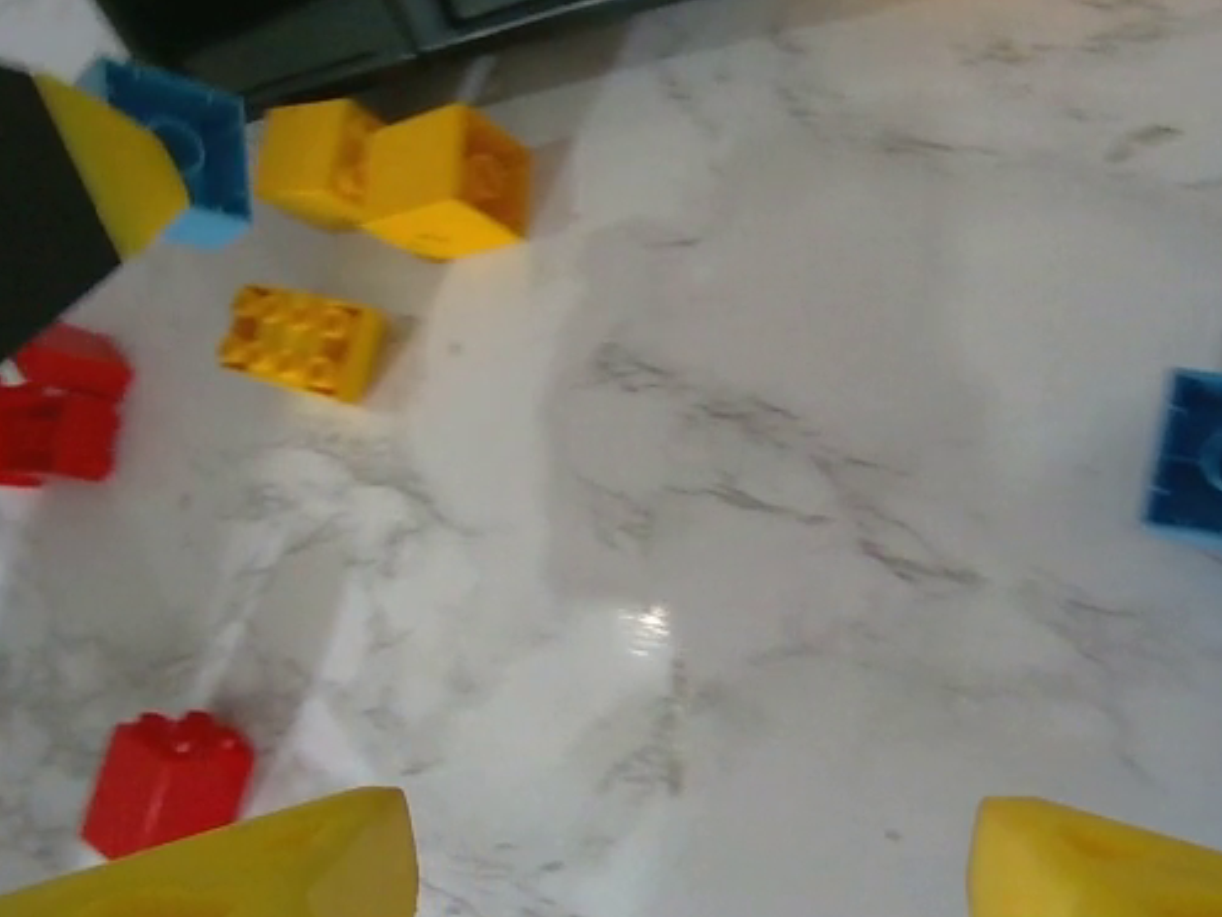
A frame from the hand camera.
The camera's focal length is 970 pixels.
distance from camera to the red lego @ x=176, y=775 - 29 centimeters.
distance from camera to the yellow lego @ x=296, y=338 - 32 centimeters.
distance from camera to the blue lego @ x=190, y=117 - 22 centimeters.
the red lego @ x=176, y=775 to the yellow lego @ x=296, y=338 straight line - 14 centimeters.
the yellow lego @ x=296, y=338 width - 3 centimeters.
